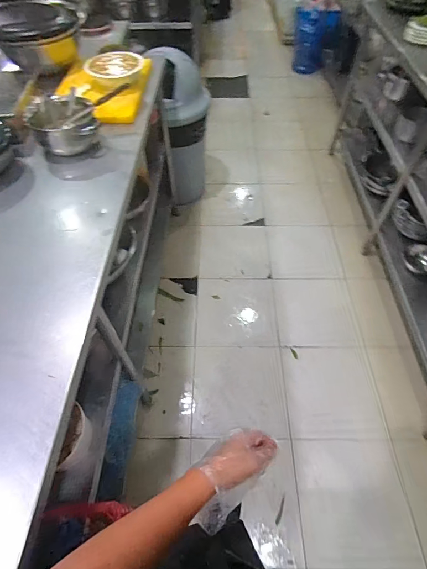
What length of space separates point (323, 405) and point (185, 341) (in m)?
0.71

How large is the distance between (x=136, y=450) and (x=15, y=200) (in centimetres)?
104.9

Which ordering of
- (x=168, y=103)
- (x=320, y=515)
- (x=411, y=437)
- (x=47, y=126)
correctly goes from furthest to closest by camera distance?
(x=168, y=103)
(x=411, y=437)
(x=320, y=515)
(x=47, y=126)

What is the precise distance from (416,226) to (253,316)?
0.91 m

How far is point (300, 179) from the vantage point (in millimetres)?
2523

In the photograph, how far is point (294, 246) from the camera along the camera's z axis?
2.01m

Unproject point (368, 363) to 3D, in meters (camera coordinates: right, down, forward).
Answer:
(0.746, 0.381, 1.575)

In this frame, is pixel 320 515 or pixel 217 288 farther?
pixel 217 288

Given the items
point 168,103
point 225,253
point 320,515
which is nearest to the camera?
point 320,515

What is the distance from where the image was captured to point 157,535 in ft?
1.26

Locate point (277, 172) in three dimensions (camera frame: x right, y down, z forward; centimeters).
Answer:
(47.9, -84.4, 244.5)

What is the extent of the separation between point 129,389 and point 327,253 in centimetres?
144.3

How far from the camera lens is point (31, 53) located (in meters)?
1.31

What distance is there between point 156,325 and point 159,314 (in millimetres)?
64

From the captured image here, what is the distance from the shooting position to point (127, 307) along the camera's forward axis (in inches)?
46.18

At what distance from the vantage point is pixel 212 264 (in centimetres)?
196.6

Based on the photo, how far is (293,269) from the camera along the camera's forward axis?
6.322ft

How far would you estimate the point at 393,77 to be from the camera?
1.77 metres

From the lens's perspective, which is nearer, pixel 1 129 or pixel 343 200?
pixel 1 129

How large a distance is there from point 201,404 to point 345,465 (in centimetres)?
64.1

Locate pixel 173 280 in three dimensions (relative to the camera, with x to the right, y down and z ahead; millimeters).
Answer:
(-228, -20, 1857)

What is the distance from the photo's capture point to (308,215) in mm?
2286
